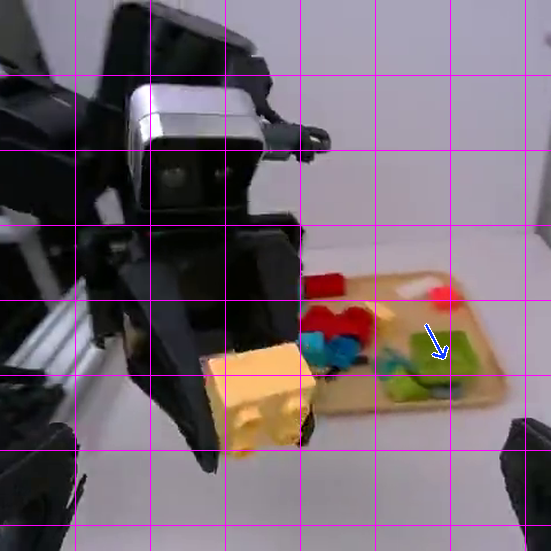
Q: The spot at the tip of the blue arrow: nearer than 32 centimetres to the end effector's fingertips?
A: no
